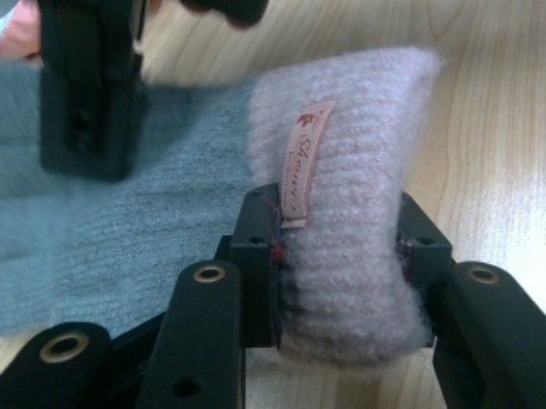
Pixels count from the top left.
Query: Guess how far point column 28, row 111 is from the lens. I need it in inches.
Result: 5
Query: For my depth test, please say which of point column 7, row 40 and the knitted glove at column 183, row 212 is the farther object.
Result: point column 7, row 40
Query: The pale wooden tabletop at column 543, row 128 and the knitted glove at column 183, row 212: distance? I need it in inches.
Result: 5
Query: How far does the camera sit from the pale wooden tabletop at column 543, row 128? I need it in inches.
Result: 5
